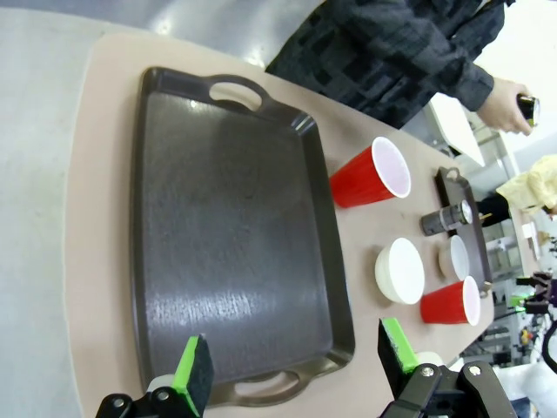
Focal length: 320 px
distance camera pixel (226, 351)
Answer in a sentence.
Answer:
The distance from the camera to pixel (226, 351) is 32.9 centimetres.
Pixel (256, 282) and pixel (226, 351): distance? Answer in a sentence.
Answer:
The distance separating pixel (256, 282) and pixel (226, 351) is roughly 9.1 centimetres.
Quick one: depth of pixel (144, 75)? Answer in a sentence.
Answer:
From the lens, pixel (144, 75) is about 33.7 centimetres away.
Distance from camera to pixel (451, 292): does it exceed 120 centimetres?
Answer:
no
